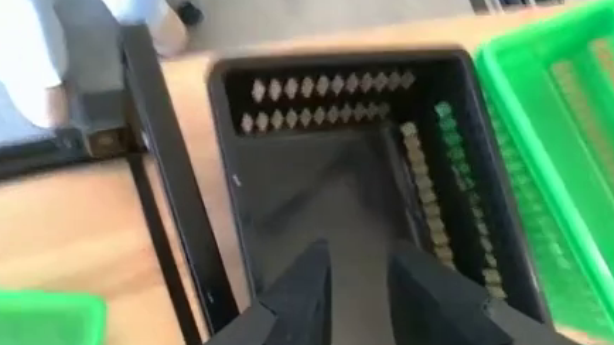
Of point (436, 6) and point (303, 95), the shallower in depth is point (303, 95).
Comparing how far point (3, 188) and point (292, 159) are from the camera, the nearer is point (292, 159).
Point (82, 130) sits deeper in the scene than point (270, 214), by 7.6 cm.
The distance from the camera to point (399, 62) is 19.4 cm.
